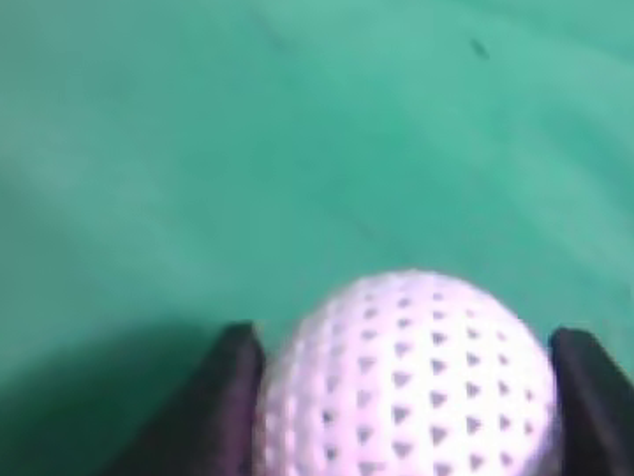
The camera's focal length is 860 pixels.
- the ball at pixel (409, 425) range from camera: 96 millimetres
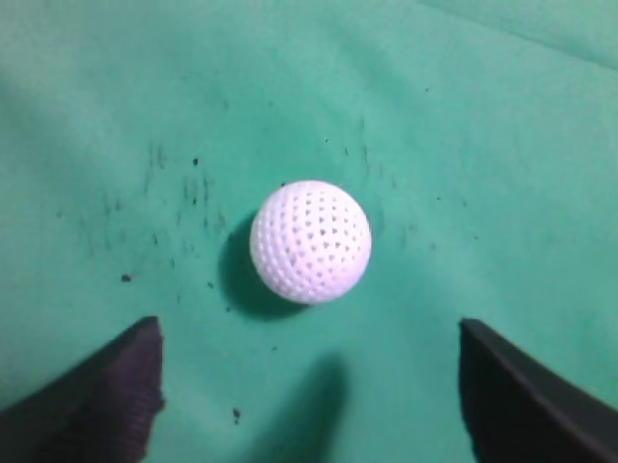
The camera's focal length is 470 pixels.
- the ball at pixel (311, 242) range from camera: 143 millimetres
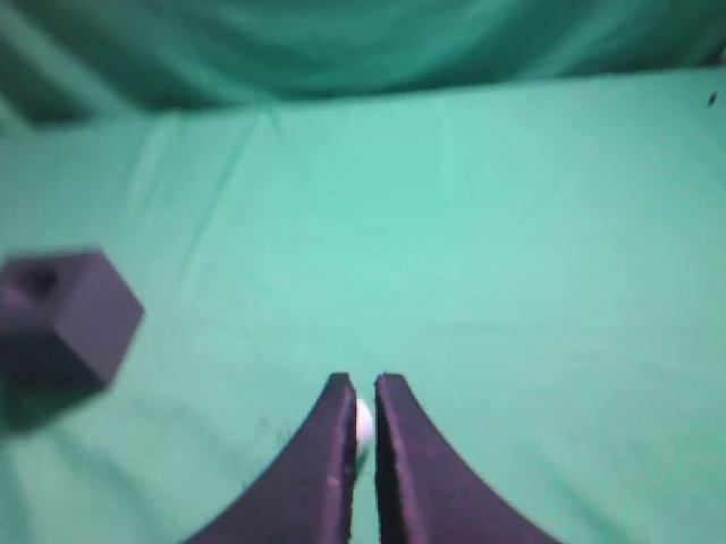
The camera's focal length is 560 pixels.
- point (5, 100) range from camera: 834 millimetres
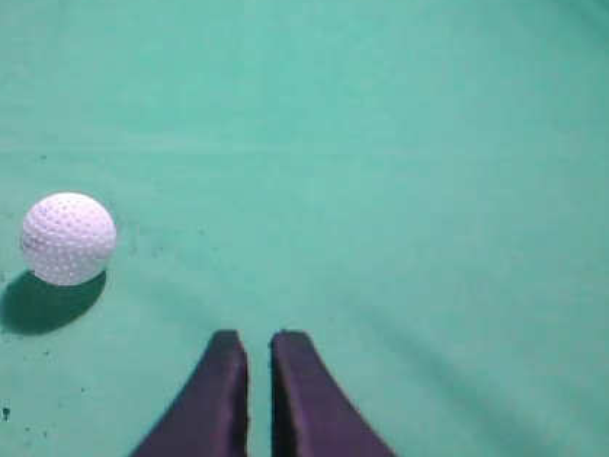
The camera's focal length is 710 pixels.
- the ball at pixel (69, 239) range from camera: 290 millimetres
